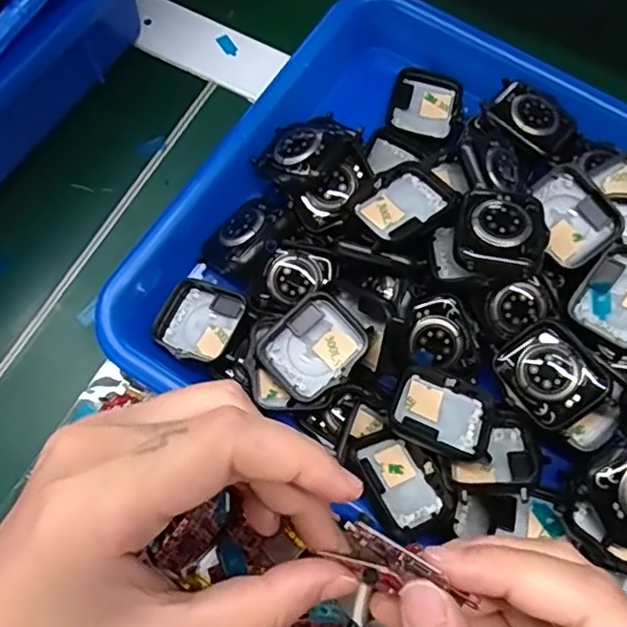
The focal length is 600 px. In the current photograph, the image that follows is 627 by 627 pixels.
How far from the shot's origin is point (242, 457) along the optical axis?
146 mm

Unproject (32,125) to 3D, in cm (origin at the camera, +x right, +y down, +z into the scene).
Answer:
(-14.5, -9.7, 31.0)

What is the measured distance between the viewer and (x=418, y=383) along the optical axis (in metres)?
0.26

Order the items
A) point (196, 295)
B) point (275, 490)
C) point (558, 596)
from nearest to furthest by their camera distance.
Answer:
1. point (558, 596)
2. point (275, 490)
3. point (196, 295)

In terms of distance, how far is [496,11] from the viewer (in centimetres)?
96.7

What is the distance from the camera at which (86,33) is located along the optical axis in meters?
0.30

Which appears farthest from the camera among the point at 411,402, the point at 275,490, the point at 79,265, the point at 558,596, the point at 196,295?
the point at 79,265

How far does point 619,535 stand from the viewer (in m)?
0.23

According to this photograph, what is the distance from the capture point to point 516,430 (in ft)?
0.84

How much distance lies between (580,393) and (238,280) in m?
0.15

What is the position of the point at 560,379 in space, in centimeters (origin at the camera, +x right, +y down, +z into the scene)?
(10.1, 2.7, 24.6)

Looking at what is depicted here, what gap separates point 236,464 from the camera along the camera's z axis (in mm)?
145

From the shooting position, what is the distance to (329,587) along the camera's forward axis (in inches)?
6.69

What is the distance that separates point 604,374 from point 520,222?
0.231ft

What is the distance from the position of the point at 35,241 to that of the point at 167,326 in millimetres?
95

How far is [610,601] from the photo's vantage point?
0.15m

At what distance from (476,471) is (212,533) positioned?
0.360 feet

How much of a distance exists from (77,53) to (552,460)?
29.7 cm

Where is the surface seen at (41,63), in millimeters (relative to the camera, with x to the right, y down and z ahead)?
(-128, -118, 283)

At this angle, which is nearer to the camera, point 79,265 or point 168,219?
point 168,219

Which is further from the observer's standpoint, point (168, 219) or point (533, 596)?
point (168, 219)

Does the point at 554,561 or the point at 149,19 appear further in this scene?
the point at 149,19

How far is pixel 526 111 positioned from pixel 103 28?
219 millimetres
